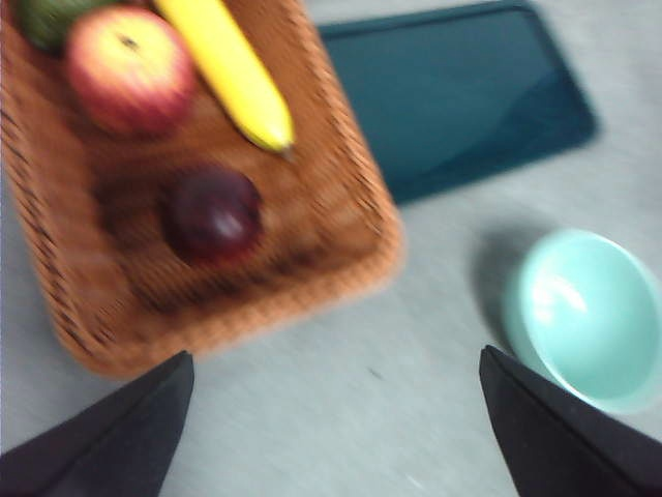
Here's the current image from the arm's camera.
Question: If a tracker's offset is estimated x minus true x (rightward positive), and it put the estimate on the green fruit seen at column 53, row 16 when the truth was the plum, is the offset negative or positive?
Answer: Negative

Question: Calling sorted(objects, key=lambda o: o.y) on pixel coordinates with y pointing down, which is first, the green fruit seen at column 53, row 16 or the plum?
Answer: The green fruit

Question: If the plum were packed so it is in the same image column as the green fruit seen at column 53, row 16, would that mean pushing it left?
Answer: Yes

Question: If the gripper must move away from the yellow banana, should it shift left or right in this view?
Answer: Right

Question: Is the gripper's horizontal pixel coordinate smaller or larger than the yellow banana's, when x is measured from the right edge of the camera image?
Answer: Smaller

